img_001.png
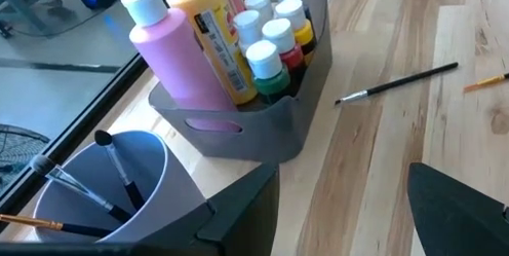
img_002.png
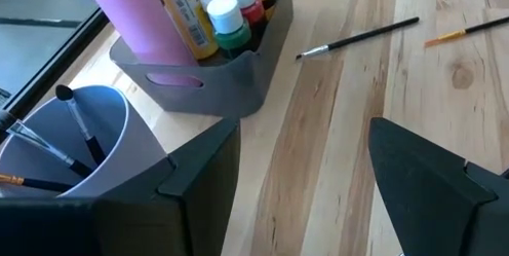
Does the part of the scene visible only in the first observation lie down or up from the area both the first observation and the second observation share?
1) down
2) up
2
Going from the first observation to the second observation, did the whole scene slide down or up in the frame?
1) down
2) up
2
